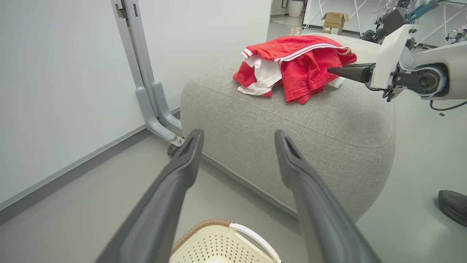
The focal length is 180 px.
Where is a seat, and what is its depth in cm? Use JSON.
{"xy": [292, 128], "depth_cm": 36.2}
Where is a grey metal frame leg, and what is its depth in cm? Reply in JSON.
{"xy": [153, 91], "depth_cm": 70.2}
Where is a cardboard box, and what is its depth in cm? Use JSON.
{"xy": [334, 22], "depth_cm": 275.7}
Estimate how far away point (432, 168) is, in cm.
71.6
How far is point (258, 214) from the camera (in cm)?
53.5
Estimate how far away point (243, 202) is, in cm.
56.2
